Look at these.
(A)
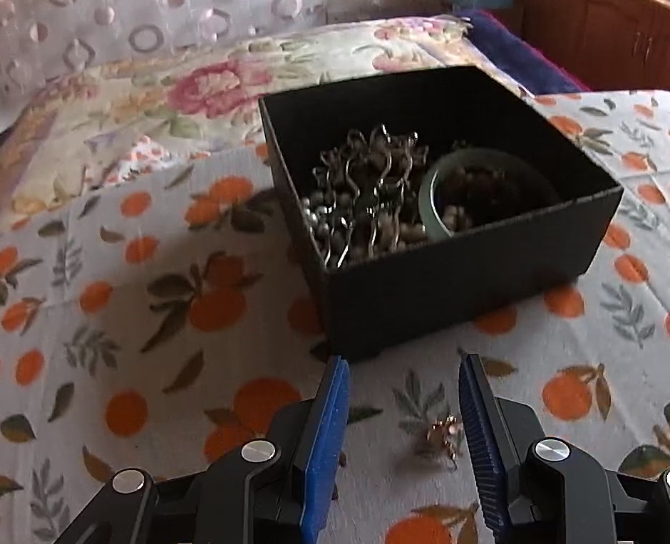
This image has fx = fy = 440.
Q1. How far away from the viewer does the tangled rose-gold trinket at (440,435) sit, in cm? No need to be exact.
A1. 15 cm

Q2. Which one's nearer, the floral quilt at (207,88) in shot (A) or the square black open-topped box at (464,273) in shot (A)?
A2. the square black open-topped box

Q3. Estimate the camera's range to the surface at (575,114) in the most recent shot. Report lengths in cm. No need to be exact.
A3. 29 cm

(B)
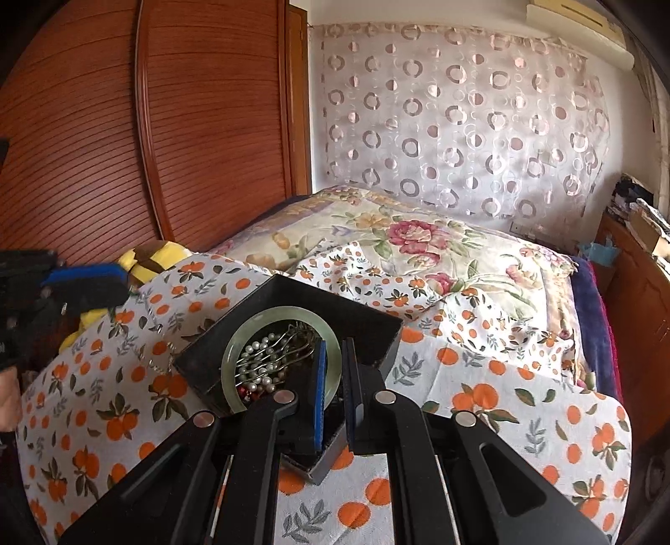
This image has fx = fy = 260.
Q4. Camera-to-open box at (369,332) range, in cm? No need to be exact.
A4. 20 cm

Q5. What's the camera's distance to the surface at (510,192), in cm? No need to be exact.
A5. 145 cm

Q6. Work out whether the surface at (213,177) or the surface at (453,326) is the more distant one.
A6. the surface at (213,177)

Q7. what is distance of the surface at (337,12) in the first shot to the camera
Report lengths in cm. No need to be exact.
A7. 182 cm

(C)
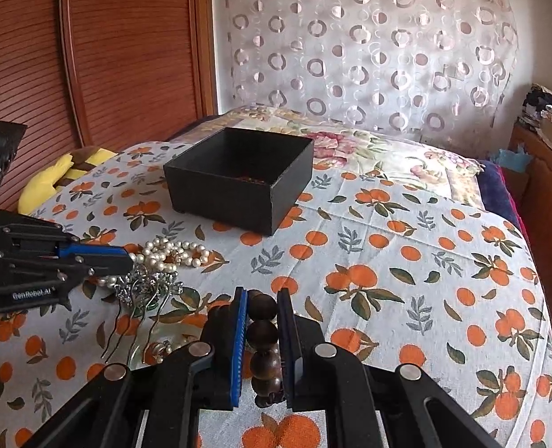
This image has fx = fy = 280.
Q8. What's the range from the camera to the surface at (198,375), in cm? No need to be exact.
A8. 7 cm

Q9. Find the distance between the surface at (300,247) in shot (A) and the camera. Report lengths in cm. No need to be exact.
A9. 18 cm

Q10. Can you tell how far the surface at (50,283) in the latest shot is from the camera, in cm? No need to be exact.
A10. 12 cm

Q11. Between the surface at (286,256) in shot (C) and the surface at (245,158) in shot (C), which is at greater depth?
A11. the surface at (245,158) in shot (C)

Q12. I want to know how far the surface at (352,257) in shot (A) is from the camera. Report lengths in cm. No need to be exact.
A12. 20 cm

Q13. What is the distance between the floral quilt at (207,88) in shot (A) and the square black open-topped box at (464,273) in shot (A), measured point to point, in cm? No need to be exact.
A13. 100 cm

